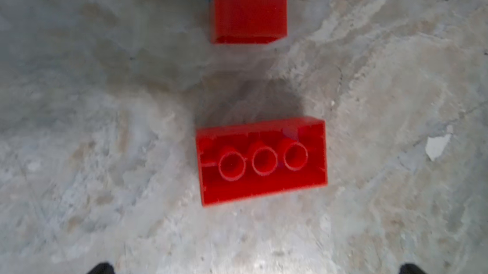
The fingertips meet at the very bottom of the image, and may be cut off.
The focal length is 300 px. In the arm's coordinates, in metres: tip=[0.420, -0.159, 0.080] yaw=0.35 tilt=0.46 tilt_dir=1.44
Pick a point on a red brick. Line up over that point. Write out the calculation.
Red brick: at (262, 161)
Going straight down, the gripper lands at: (233, 209)
Gap right in the picture ≈ 0.015 m
Gap up in the picture ≈ 0.020 m
Picture right, in the arm's axes = (cos(yaw), sin(yaw)) = (cos(0.35), sin(0.35)) = (0.939, 0.343)
Picture up, in the arm's axes = (-sin(yaw), cos(yaw)) = (-0.343, 0.939)
Move = gap right × picture right + gap up × picture up = 0.015 × (0.939, 0.343) + 0.020 × (-0.343, 0.939) = (0.007, 0.024) m
New position = tip + move = (0.420, -0.159) + (0.007, 0.024) = (0.427, -0.135) m
Distance to move = √(0.007² + 0.024²) = 0.025 m
Already lined up (within 0.02 m)? 0.025 ≥ 0.02, so no
